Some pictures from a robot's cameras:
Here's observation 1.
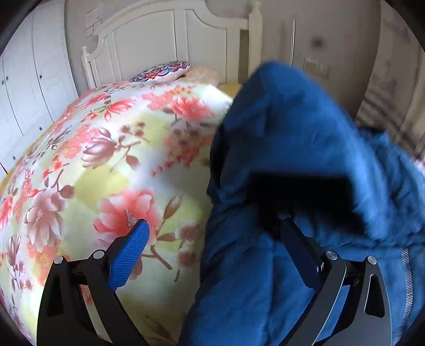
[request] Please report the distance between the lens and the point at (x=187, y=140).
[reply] 0.232 metres
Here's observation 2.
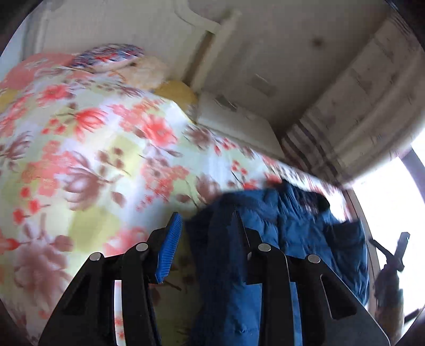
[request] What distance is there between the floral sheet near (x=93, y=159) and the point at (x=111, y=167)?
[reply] 0.027 metres
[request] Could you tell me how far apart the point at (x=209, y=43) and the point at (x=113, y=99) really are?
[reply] 0.770 metres
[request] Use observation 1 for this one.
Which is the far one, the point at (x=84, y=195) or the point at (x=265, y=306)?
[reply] the point at (x=84, y=195)
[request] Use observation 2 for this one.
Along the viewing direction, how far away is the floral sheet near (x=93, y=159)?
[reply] 0.164 metres
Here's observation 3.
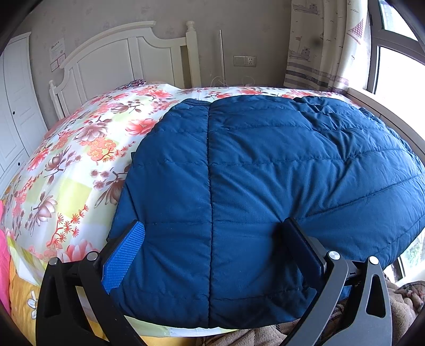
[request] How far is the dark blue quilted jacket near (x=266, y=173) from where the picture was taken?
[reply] 0.129 metres
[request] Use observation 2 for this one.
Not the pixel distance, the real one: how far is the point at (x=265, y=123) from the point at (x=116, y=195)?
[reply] 1.049 metres
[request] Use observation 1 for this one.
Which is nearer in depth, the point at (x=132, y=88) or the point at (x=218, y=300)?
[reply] the point at (x=218, y=300)
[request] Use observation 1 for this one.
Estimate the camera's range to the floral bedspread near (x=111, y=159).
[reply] 0.171 metres
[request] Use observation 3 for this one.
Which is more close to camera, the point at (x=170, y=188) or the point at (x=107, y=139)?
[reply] the point at (x=170, y=188)
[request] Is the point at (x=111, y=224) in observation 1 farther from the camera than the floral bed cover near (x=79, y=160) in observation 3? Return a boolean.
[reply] false
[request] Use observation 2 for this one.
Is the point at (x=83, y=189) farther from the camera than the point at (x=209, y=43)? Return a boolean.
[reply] false
